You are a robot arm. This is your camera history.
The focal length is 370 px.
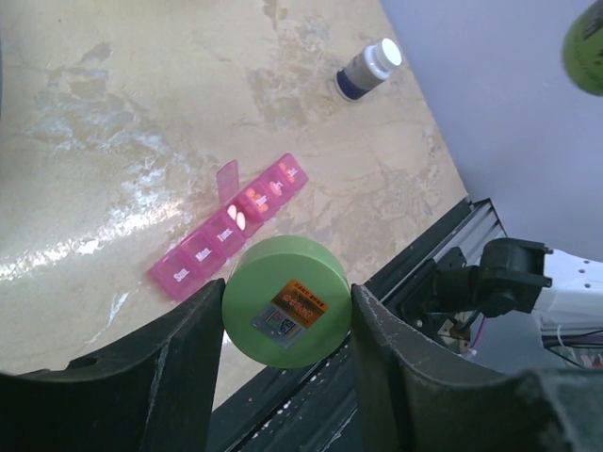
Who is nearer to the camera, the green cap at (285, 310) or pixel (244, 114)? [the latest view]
The green cap at (285, 310).
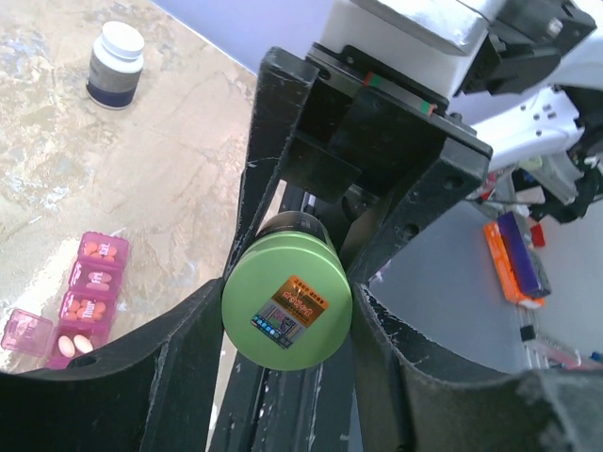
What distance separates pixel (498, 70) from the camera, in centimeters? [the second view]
21.1 cm.
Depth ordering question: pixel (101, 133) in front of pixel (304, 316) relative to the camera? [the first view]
Nope.
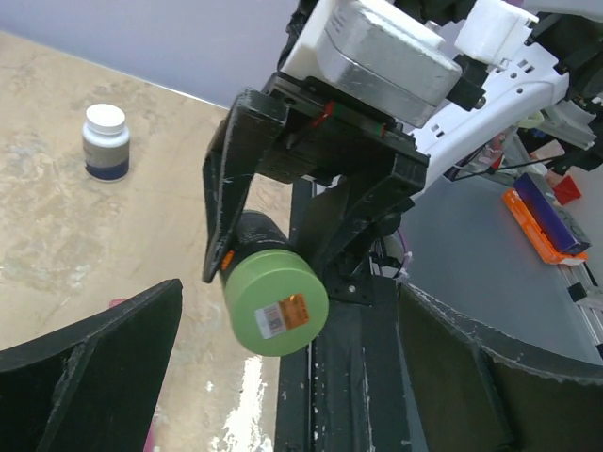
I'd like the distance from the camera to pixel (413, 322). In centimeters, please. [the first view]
49.5 cm.
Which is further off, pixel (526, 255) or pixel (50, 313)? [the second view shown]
Pixel (526, 255).
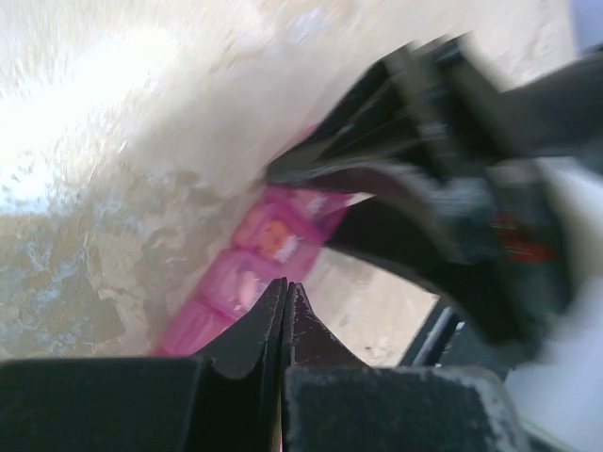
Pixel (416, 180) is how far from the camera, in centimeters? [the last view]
9.1 cm.
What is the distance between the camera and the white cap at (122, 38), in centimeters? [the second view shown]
37.7 cm.
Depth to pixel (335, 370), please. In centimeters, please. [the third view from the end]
43.5 cm.
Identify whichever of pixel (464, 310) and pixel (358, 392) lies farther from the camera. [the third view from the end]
Pixel (464, 310).
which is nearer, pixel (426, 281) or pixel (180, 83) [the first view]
Pixel (180, 83).
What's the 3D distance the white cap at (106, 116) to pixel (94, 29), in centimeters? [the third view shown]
30.0 cm.
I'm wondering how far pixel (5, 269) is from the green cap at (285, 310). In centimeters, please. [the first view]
23.1 cm.
